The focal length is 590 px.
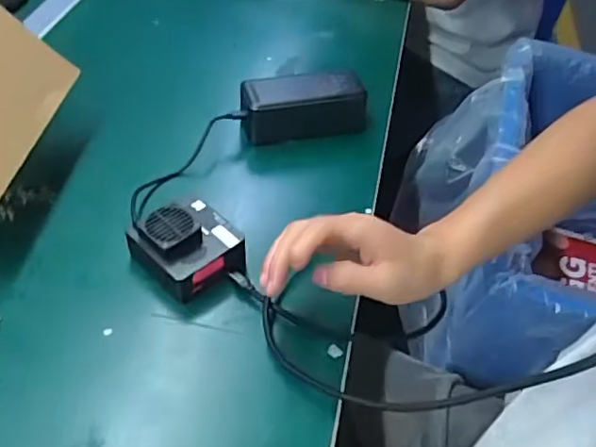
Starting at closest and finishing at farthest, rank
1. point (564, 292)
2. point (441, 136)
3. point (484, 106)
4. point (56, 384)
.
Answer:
point (56, 384) < point (564, 292) < point (484, 106) < point (441, 136)

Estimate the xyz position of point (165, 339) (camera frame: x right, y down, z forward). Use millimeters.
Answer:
(-105, 92, 466)

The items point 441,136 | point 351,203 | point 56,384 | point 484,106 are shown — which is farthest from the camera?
point 441,136

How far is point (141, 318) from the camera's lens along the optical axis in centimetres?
48.0

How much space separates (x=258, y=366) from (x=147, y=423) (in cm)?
9.1

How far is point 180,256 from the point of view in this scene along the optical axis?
0.480 m

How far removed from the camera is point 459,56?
3.459 feet

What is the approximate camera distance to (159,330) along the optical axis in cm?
47.2

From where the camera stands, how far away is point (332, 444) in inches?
16.76

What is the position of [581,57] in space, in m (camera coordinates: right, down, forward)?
(0.360, -0.211, 0.747)

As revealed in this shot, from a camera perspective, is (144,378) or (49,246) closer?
(144,378)

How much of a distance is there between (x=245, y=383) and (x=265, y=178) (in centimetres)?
24.1

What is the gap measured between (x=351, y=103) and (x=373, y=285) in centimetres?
27.6

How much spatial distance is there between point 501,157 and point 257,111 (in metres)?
0.261

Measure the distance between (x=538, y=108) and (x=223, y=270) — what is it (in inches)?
19.80

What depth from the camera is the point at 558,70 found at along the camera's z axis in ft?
2.463

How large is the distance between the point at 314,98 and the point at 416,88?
507 mm

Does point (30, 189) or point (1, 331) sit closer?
point (1, 331)

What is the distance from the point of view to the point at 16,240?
52.5 cm

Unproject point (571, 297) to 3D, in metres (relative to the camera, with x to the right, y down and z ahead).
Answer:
(0.235, 0.063, 0.504)

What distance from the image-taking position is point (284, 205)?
25.16 inches

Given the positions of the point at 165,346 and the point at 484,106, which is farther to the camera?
the point at 484,106

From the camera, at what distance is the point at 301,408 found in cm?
44.1
